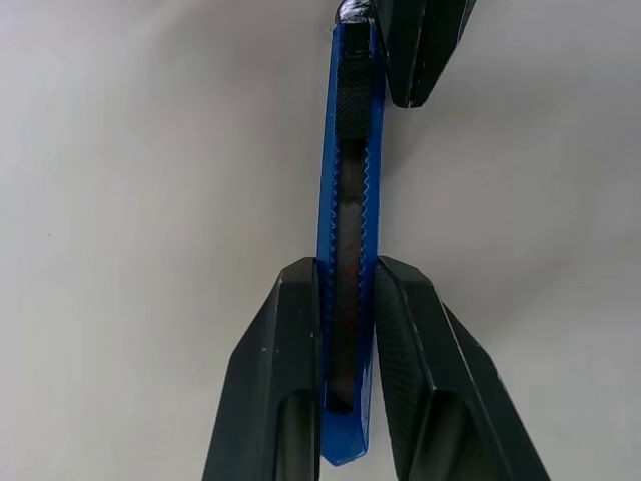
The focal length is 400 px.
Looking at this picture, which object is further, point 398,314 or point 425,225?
point 425,225

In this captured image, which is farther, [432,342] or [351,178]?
[351,178]

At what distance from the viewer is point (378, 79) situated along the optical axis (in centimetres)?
10.0

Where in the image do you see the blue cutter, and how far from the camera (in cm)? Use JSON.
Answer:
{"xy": [347, 251], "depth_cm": 9.5}

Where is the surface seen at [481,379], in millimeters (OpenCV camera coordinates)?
(25, 22, 61)

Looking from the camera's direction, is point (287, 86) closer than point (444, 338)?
No

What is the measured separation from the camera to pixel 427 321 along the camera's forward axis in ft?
0.222

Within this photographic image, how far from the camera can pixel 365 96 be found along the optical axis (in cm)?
9.8

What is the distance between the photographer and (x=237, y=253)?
12.0 cm

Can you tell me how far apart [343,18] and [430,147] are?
4.2 centimetres

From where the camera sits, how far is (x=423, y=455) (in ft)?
0.212

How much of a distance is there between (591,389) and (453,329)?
0.197 feet

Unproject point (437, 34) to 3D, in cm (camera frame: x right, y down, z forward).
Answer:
(2.5, -4.4, 8.4)

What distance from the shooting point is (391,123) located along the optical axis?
4.53 inches

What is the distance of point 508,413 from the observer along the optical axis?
2.29 inches

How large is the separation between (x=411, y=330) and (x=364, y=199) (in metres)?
0.040

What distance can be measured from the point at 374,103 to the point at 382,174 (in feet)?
0.071

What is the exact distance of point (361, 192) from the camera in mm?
97
